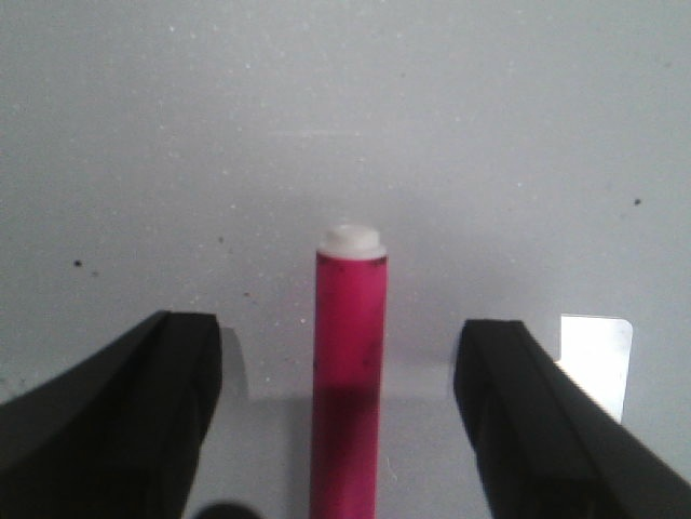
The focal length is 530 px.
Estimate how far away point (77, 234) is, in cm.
13.4
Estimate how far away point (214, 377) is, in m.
0.109
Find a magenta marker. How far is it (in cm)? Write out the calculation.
Position in the image: (351, 256)
Opposite edges: (314, 371), (380, 373)
Apparent span = √((380 - 314)² + (373 - 371)²) = 66 px
Actual span ≈ 1.6 cm
Distance = focal length · actual span / apparent span = 530 · 1.6 / 66 = 12.8 cm
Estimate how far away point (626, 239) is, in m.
0.131
